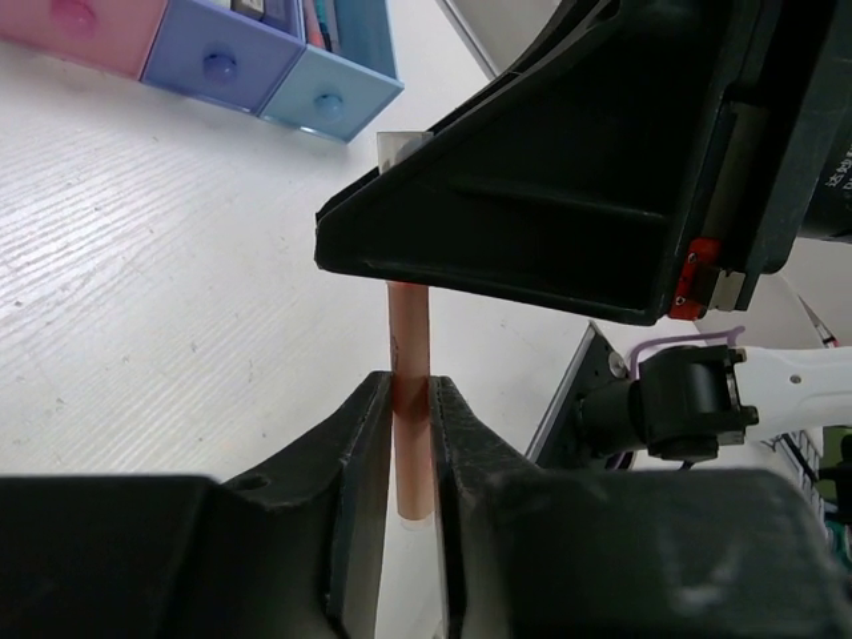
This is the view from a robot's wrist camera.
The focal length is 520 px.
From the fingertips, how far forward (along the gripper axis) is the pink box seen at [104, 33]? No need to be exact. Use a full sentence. The remaining forward travel before the fingers are even with the pink box seen at [104, 33] is 22 cm.
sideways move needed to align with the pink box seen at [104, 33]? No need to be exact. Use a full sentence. Centering the tool tip on the pink box seen at [104, 33] calls for a sideways translation of 17 cm left.
